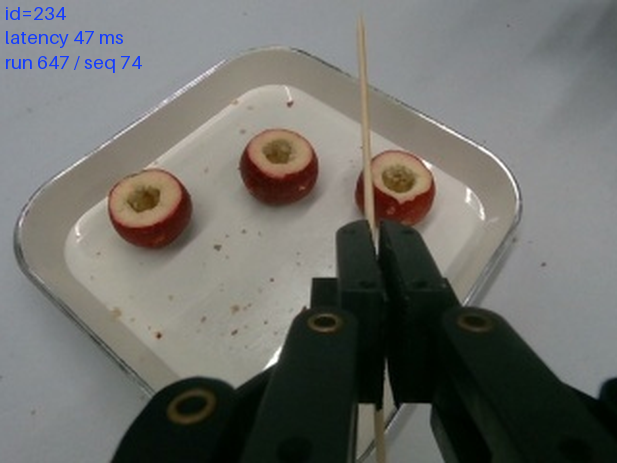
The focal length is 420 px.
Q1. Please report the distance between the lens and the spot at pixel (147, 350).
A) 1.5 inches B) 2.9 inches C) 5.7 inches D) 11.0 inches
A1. C

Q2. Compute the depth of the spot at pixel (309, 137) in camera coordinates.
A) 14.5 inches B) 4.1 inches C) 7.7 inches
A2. C

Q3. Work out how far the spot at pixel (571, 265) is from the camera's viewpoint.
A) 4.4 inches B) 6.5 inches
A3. B

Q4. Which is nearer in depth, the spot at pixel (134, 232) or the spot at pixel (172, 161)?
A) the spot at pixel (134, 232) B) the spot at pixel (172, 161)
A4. A

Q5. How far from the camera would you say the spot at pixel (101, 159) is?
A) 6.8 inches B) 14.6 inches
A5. A

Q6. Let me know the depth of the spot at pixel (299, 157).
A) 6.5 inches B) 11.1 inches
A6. A

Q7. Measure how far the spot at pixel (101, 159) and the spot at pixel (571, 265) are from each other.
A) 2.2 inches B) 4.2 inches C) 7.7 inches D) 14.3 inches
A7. C

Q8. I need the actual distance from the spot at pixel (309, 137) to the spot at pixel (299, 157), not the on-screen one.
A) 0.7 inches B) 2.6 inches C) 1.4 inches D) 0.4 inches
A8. C

